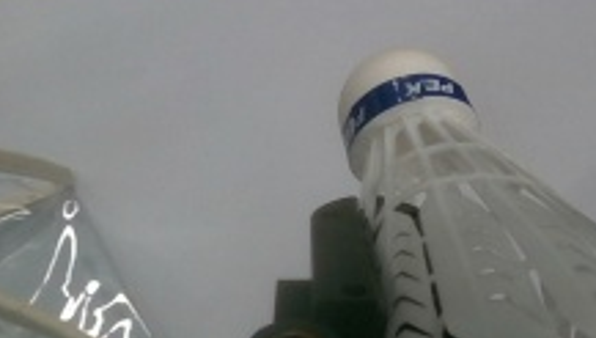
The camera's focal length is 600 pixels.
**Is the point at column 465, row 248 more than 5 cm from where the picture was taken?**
Yes.

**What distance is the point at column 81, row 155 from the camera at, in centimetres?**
The depth is 34.6 cm.

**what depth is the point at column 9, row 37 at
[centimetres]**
Looks like 36.1 cm.

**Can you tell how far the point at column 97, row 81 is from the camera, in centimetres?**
The camera is 36.6 cm from the point at column 97, row 81.

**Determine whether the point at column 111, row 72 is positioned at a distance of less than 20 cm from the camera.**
No.

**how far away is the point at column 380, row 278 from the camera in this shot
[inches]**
3.3 in from the camera.

